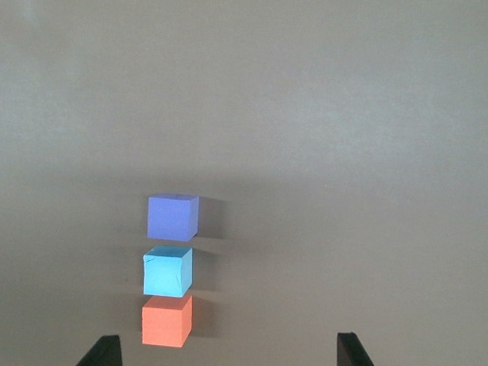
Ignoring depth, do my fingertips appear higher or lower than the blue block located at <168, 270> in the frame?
The fingertips are lower in the frame.
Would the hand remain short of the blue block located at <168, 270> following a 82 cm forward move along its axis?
no
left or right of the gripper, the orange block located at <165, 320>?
Pretty sure it's left.
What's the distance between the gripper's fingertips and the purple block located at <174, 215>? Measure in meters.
Close to 0.369 m.
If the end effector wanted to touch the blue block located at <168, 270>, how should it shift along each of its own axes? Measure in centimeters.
In the end effector's own frame, reaching the blue block located at <168, 270> takes a move of 10.9 cm left, 7.6 cm down and 36.2 cm forward.
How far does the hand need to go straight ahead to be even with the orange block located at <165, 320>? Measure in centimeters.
Looks like 36.8 cm.
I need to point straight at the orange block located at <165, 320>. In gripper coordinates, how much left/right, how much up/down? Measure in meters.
It's 0.117 m left and 0.153 m down in the gripper's frame.
